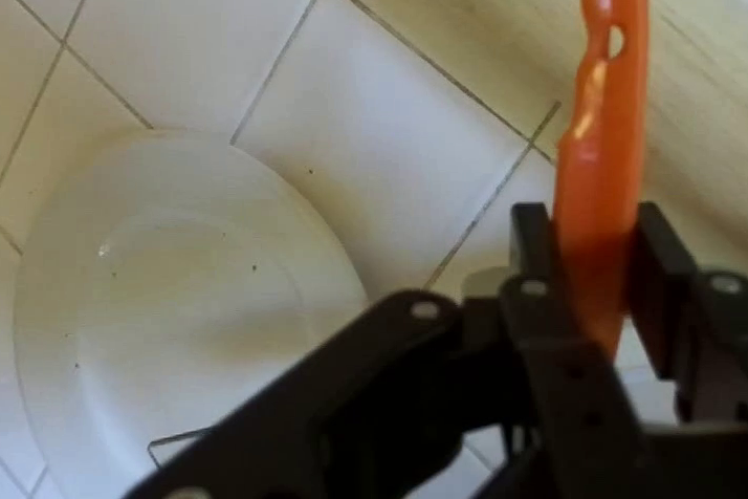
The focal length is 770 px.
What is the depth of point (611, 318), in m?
0.163
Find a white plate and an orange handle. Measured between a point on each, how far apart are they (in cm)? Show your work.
White plate: at (187, 284), depth: about 35.2 cm
Orange handle: at (600, 148), depth: about 15.6 cm
Offset across the image: about 16.2 cm
Depth offset = 35.2 - 15.6 = 19.6 cm
Distance = sqrt(offset across the image^2 + depth offset^2) = sqrt(16.2^2 + 19.6^2) = 25.4 cm
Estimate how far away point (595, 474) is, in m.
0.078
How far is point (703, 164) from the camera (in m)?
0.210
